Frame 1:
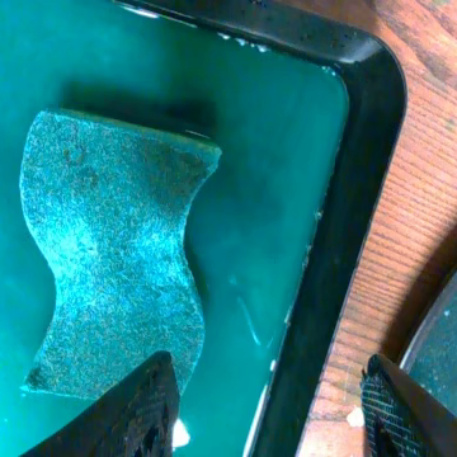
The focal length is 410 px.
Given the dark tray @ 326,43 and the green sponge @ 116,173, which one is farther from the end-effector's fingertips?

The dark tray

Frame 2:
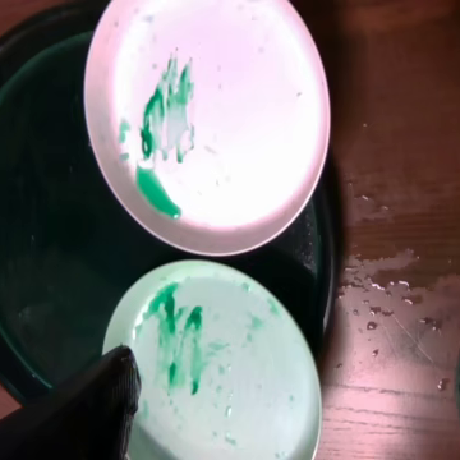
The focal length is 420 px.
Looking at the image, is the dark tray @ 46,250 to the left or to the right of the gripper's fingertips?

Left

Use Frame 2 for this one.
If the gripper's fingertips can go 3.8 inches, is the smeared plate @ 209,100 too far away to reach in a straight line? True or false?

True

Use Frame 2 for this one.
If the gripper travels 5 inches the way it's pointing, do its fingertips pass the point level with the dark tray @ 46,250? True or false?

False

